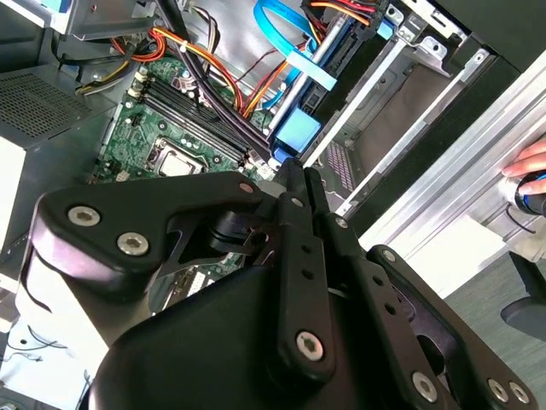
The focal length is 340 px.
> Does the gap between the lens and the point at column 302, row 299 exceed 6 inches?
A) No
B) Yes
A)
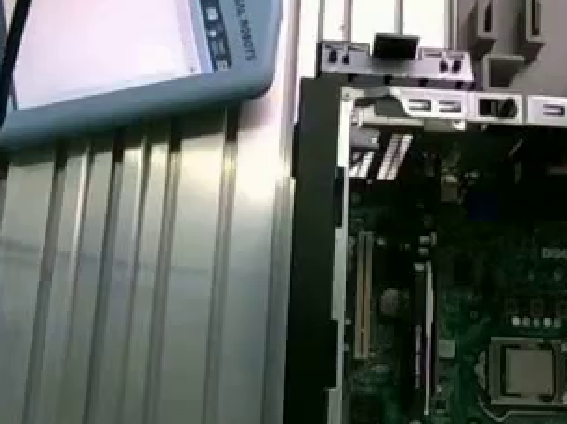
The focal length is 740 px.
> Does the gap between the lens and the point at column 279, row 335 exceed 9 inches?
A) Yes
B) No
A)
